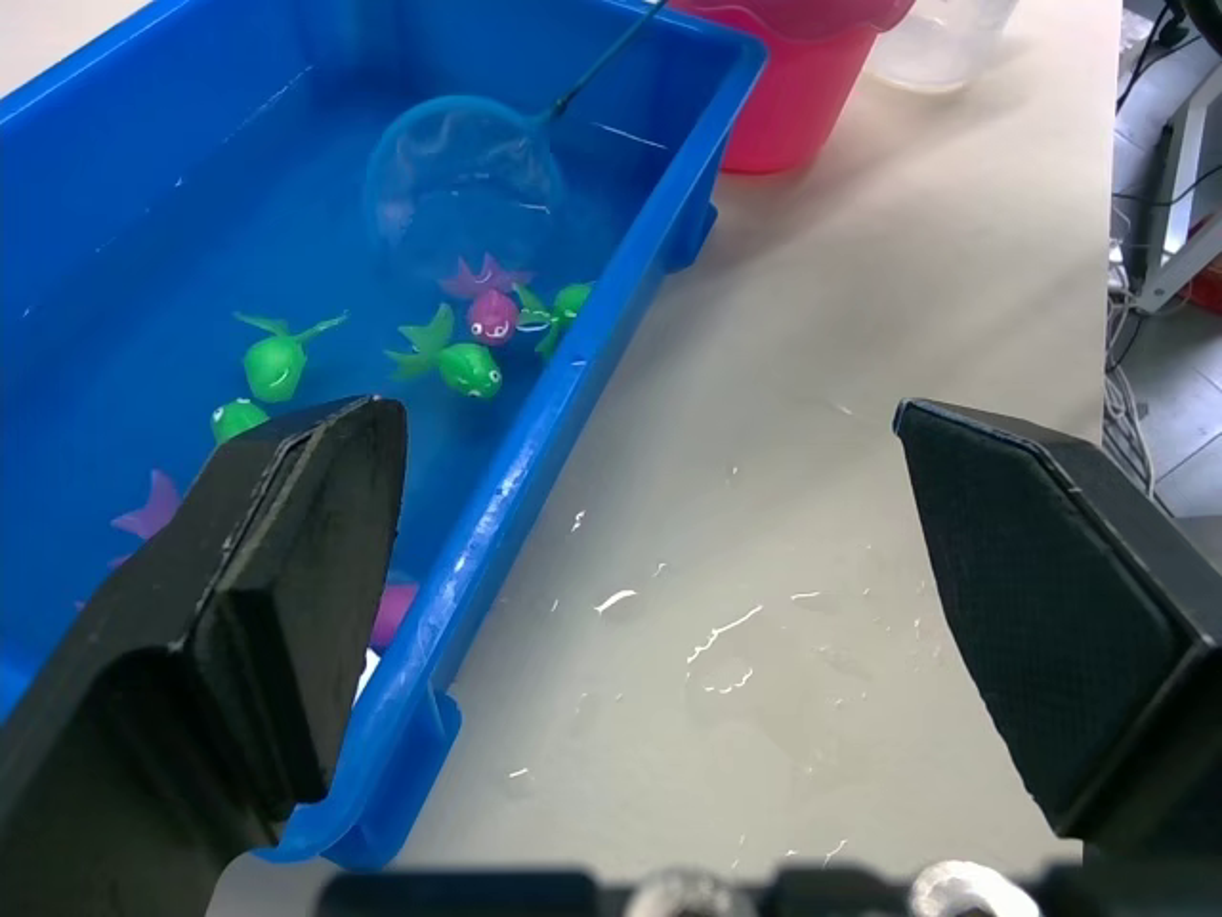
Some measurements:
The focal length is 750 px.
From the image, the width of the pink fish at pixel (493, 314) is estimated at 0.7 in.
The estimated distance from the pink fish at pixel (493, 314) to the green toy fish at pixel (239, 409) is 3.3 in.
